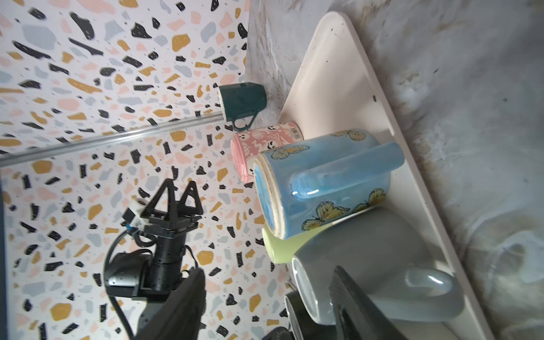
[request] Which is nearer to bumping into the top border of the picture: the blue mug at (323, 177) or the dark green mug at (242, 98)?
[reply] the dark green mug
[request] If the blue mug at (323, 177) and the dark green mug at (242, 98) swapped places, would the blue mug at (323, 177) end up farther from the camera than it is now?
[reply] yes
